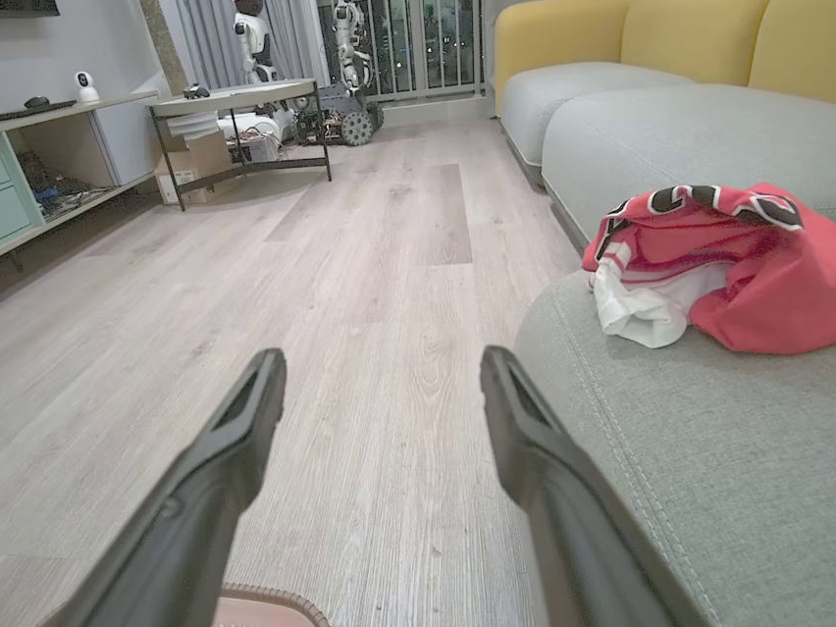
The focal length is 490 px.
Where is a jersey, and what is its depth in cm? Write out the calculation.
Location: (733, 259)
Endpoints: (740, 350), (749, 187)
Size in pixels = sqrt((749 - 740)^2 + (350 - 187)^2) = 163 px
Actual size ≈ 11.1 cm
Depth = focal length * actual size / size in pixels = 490 * 11.1 / 163 = 33.4 cm
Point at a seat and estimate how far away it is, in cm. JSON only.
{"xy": [782, 460], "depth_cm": 27.1}
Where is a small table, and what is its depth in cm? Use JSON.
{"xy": [233, 99], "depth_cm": 219.3}
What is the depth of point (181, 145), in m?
2.320
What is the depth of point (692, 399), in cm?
32.9
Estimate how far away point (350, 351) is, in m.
1.075
